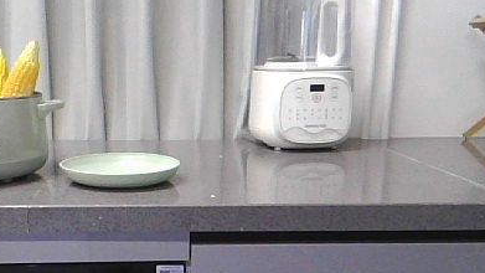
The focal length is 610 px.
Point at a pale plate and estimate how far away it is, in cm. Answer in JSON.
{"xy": [117, 176], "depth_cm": 92.0}
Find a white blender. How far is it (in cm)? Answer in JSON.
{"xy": [302, 75], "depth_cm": 123.8}
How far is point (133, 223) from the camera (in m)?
0.861
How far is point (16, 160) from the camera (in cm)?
96.1
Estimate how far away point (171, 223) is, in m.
0.864
